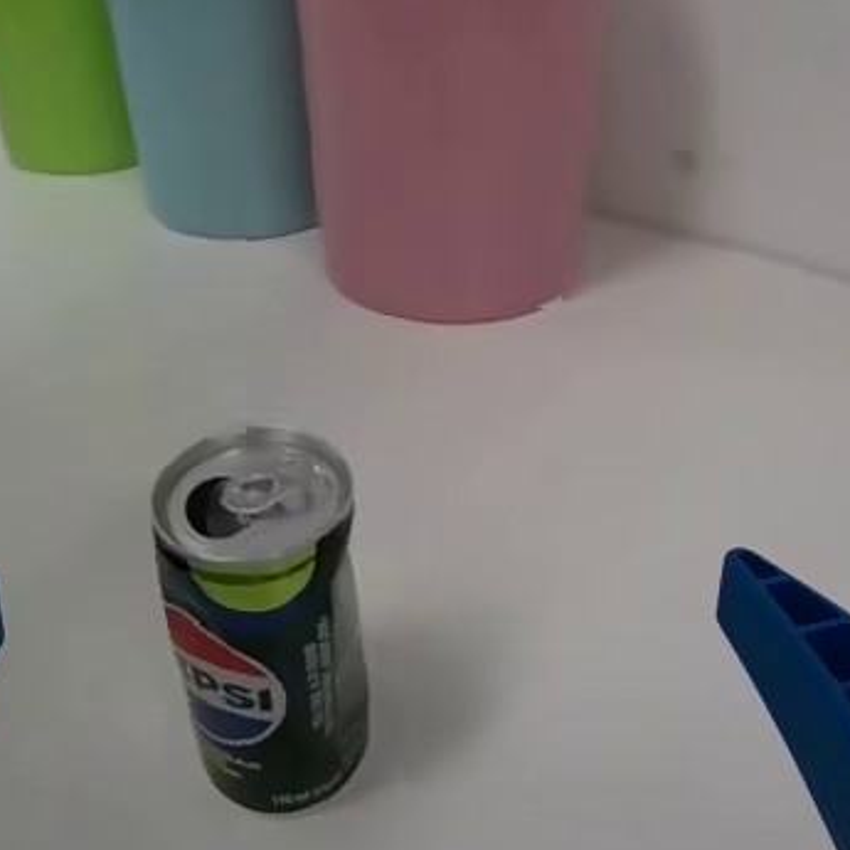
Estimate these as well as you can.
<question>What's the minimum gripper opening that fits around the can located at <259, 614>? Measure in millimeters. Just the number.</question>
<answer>51</answer>
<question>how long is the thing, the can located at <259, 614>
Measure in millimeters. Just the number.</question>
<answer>115</answer>
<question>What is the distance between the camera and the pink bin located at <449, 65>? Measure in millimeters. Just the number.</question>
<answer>441</answer>
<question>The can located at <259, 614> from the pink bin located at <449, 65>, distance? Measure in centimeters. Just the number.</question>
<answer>28.5</answer>
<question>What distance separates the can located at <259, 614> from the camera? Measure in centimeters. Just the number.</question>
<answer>23.5</answer>
